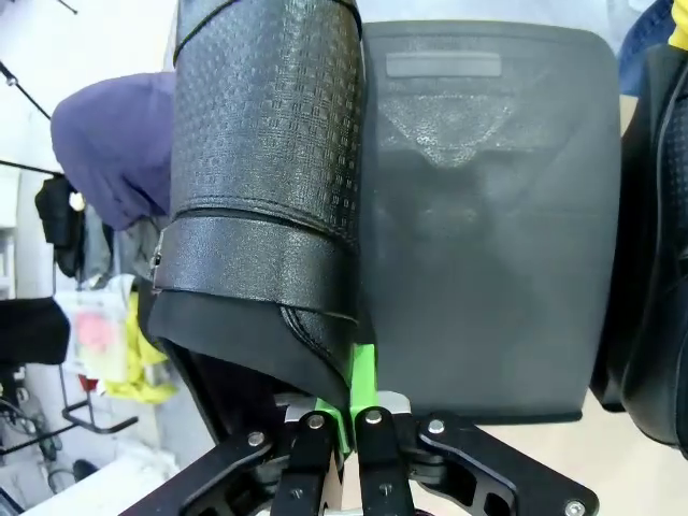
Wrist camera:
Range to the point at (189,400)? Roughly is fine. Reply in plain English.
138 centimetres.
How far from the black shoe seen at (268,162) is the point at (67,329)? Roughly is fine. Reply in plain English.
That's roughly 151 centimetres.
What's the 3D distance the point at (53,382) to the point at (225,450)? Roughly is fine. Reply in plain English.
223 centimetres
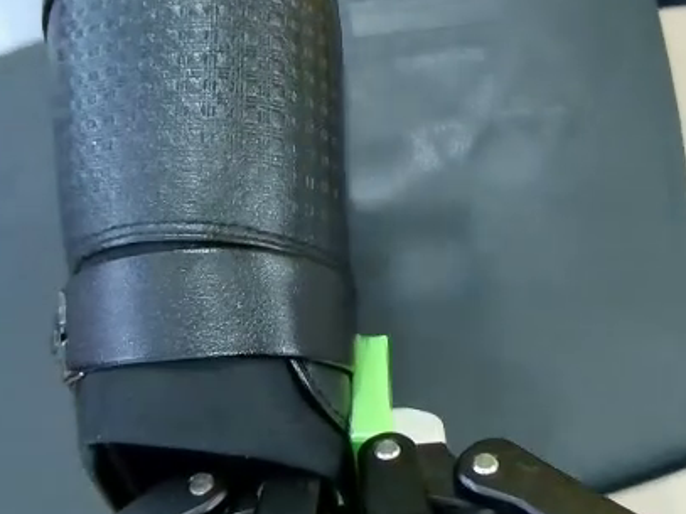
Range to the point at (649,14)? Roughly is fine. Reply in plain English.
23 centimetres.
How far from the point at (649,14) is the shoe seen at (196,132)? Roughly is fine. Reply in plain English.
That's roughly 22 centimetres.
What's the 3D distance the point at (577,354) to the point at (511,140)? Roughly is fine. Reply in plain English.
10 centimetres
